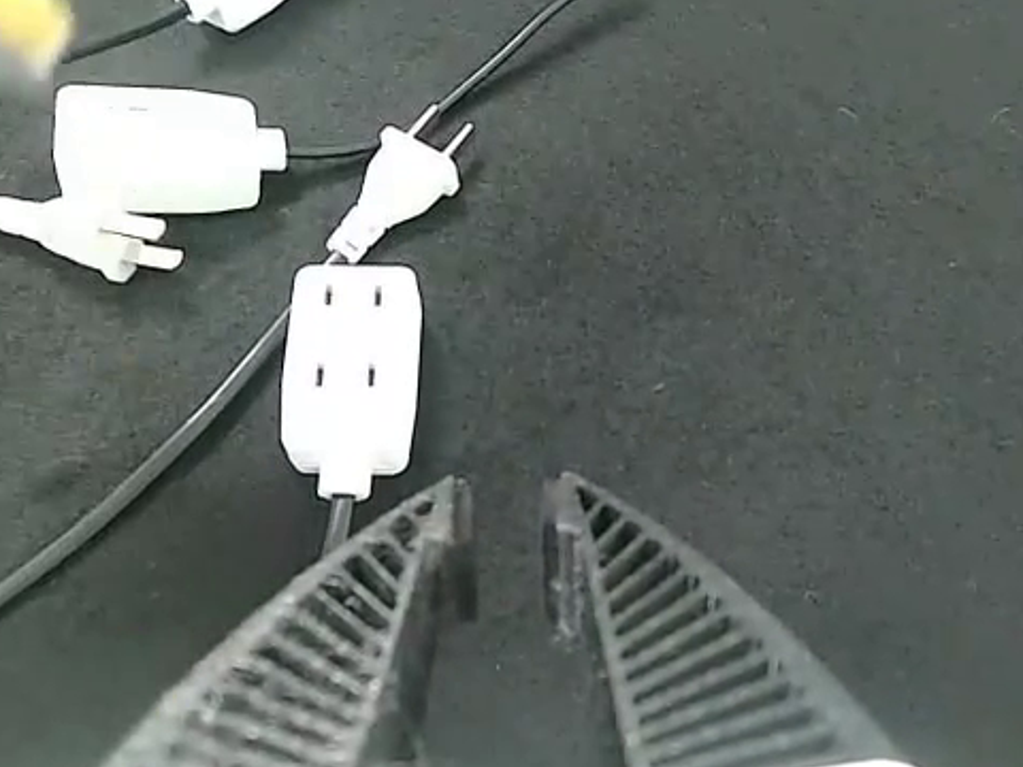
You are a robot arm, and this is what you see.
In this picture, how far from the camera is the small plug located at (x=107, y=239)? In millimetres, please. Around 243 mm.
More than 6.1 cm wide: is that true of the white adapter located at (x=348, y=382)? No.
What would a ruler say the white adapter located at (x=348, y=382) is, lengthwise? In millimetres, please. Around 55 mm.
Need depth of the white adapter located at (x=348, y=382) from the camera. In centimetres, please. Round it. Around 22 cm.
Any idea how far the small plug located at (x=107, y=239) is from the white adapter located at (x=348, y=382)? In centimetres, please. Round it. Around 8 cm.
